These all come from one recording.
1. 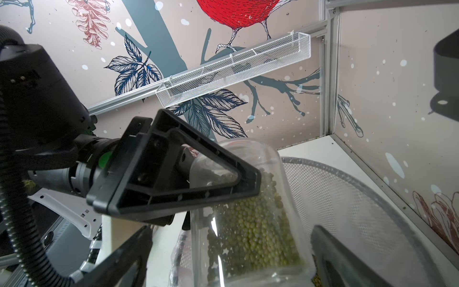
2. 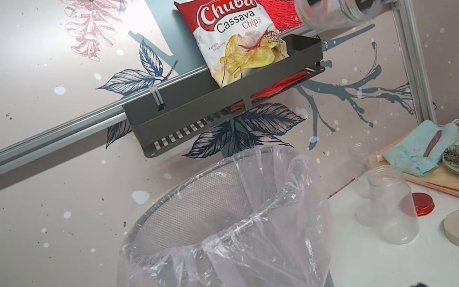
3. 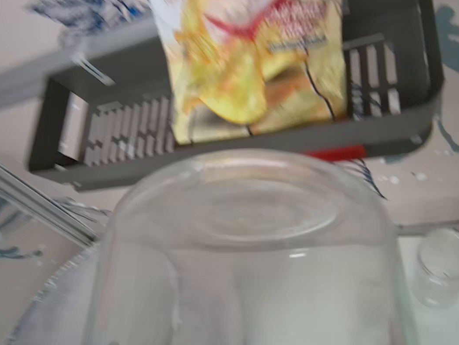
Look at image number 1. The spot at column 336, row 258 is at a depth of 73 mm.
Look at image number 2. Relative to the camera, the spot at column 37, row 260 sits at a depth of 589 mm.
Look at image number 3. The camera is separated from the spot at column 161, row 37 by 294 mm.
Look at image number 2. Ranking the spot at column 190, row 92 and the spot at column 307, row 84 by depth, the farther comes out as the spot at column 307, row 84.
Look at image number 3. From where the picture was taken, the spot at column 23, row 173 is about 698 mm away.
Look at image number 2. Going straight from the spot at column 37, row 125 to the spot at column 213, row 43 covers 364 mm.
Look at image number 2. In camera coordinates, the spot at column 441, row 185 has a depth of 525 mm.
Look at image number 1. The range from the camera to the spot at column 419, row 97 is 324 mm.
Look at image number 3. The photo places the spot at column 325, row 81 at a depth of 219 mm.
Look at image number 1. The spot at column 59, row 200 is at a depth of 362 mm.
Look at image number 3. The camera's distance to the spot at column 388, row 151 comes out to 226 mm.
